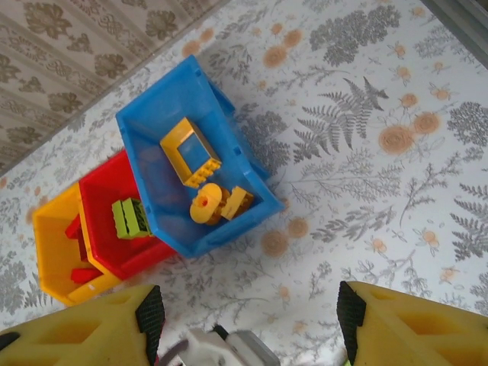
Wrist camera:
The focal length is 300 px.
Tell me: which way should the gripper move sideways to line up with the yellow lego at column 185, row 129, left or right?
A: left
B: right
A
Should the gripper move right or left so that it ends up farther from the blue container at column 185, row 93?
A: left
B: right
B
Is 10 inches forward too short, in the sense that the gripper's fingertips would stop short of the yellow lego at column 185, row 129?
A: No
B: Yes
B
